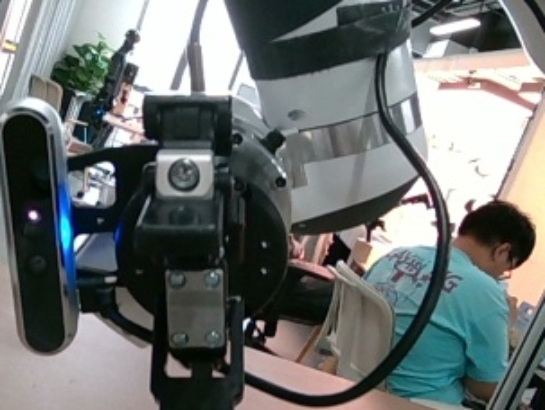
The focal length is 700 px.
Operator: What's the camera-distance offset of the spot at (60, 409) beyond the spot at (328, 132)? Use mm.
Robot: 456 mm
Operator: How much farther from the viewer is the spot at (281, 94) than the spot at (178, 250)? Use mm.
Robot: 240 mm
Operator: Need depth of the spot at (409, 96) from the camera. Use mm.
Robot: 404 mm
